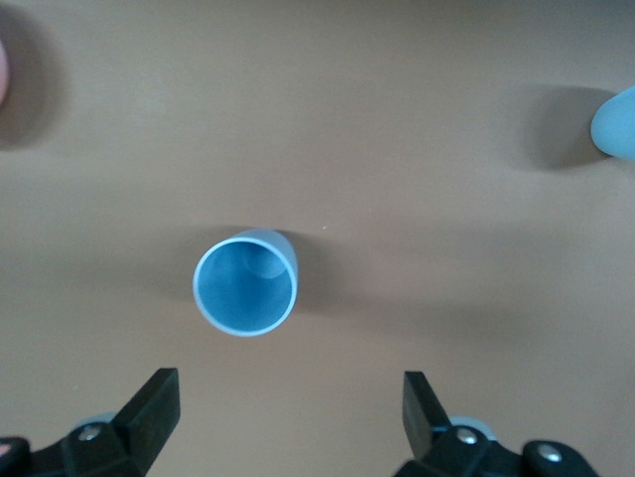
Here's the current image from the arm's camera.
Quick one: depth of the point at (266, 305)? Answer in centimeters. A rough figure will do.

approx. 35 centimeters

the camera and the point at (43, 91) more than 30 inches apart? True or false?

false

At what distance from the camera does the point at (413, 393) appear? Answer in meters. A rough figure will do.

approx. 0.13 meters

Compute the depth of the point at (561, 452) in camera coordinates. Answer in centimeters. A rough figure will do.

approx. 9 centimeters

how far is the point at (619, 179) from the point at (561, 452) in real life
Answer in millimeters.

approx. 381 millimeters

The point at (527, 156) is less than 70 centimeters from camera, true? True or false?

true

